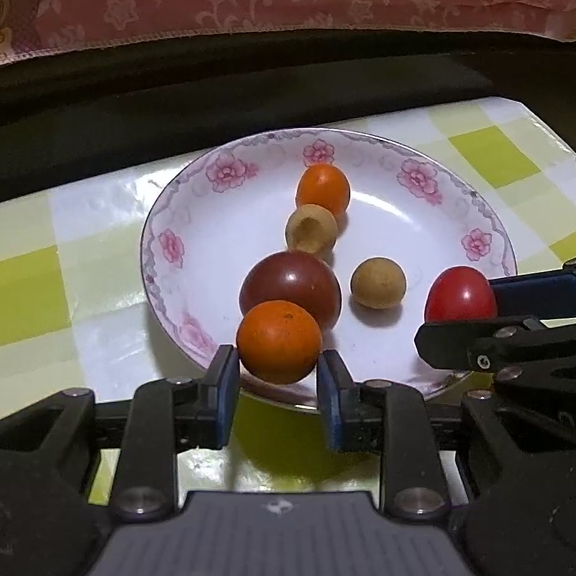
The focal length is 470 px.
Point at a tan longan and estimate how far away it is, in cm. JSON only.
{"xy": [379, 284], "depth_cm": 21.6}
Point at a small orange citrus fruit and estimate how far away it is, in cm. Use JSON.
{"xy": [280, 342], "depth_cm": 14.6}
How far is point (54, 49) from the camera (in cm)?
23.7
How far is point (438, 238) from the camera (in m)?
0.254
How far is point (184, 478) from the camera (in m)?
0.176
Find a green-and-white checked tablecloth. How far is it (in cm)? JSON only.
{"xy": [8, 292], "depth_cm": 22.5}
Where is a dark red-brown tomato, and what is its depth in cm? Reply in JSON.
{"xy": [290, 284], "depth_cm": 19.1}
